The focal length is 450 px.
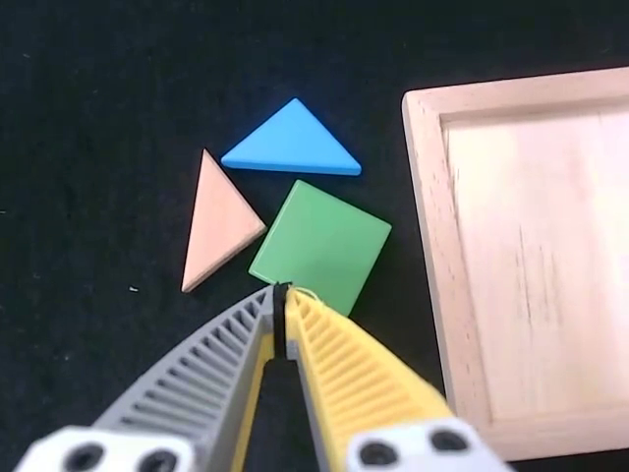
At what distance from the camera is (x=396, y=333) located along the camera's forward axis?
0.147 metres

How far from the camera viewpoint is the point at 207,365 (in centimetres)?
9.5

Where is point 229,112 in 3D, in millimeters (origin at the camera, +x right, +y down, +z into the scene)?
(-27, -42, 161)

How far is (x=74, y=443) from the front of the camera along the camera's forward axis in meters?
0.070

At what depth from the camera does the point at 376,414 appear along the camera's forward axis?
83mm

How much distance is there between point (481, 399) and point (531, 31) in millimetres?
128

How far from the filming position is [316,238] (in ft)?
0.472

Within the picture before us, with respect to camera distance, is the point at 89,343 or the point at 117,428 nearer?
the point at 117,428

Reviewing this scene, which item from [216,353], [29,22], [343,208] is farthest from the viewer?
[29,22]

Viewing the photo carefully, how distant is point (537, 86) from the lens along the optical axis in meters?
0.153

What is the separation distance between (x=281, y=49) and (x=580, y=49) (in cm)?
10.6

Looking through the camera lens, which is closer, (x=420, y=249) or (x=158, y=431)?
(x=158, y=431)

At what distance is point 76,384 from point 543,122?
180mm

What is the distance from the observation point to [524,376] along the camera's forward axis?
0.462ft

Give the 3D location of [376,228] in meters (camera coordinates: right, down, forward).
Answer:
(0.023, -0.001, 0.144)

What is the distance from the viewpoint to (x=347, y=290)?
0.464 ft

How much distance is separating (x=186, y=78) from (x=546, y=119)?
0.418 ft

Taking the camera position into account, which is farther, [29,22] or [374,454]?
[29,22]

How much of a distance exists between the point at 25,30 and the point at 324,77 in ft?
0.379

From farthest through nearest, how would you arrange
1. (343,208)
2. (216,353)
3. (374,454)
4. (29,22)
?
1. (29,22)
2. (343,208)
3. (216,353)
4. (374,454)

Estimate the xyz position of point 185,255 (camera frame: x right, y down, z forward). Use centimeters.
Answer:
(-4.1, 0.8, 15.3)

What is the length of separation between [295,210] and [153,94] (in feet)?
0.228

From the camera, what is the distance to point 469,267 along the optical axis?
146 mm
